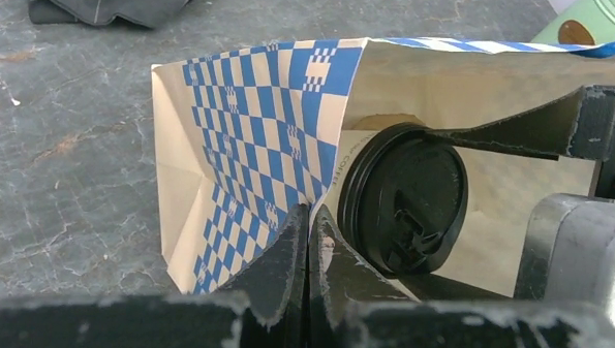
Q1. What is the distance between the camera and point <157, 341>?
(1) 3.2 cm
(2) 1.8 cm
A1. 1

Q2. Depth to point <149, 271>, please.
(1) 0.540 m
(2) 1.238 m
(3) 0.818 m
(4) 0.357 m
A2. 4

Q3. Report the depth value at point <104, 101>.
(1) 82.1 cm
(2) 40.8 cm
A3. 2

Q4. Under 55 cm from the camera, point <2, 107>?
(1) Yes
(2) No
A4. 1

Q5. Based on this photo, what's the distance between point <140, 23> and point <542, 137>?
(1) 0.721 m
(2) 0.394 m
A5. 2

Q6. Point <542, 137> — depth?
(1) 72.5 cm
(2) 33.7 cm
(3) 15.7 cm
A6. 3

